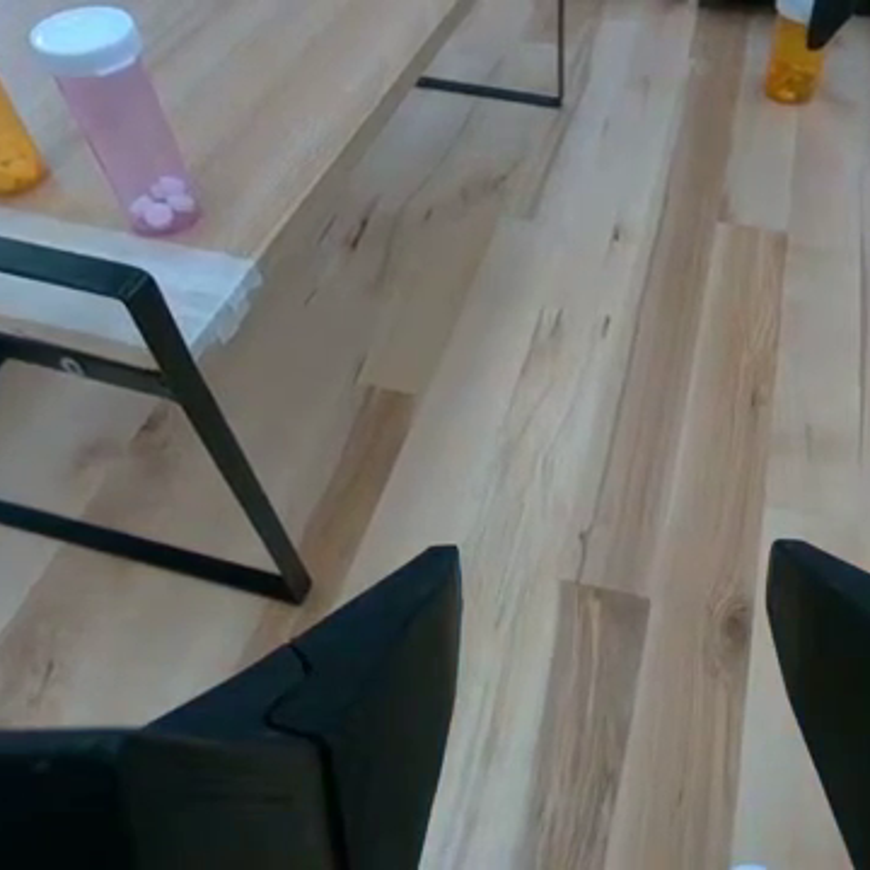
### Suppose a toy car drives from the small pink white-capped bottle near (85, 39) straight to the photo's right side. Does it have to cross the middle of the photo?
Yes.

### Suppose two grippers wait at opposite side edges of the image. Which one, right or left, has the shorter reach to the small pink white-capped bottle near (85, 39)?
Left.

